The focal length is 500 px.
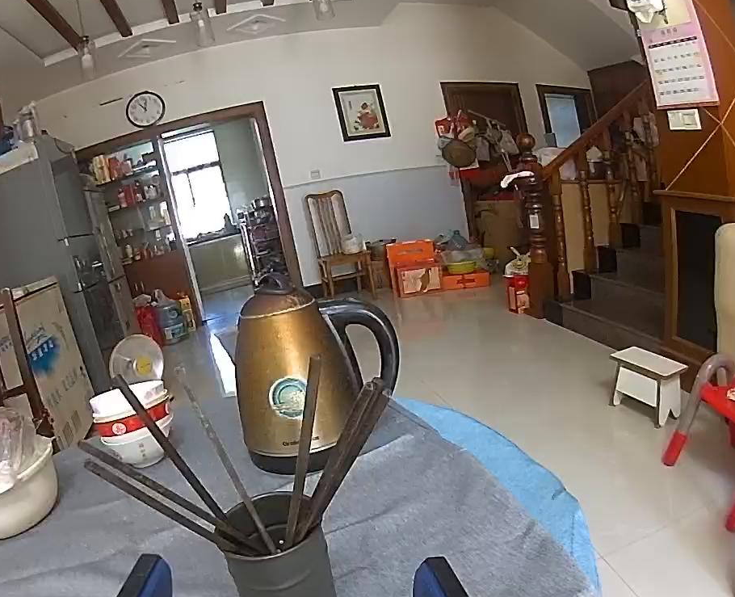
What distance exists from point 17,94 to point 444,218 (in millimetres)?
4292

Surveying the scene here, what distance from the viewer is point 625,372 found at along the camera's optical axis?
182.2cm

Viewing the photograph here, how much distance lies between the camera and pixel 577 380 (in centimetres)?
221.6

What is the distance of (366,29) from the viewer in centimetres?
461.2

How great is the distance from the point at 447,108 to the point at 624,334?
339.1 centimetres

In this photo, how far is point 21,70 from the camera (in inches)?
120.85

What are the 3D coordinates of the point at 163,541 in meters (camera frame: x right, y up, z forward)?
(-0.221, -0.259, 0.459)

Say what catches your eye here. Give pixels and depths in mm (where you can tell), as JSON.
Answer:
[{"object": "chopsticks", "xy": [182, 462]}, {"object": "cup", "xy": [284, 577], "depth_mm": 293}]

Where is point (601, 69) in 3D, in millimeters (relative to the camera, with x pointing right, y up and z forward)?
(2815, 2883, 5037)

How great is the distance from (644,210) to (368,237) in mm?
2639

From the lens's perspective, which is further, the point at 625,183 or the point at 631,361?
the point at 625,183

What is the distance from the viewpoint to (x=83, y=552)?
44.5cm

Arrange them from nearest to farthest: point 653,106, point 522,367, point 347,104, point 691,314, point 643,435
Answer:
point 643,435, point 691,314, point 522,367, point 653,106, point 347,104

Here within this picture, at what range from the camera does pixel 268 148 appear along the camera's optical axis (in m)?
4.596

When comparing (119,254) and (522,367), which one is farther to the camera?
(119,254)

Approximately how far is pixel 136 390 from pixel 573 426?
164.1 centimetres

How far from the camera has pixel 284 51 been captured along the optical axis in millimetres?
4449

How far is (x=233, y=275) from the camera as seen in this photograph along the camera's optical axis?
4936 mm
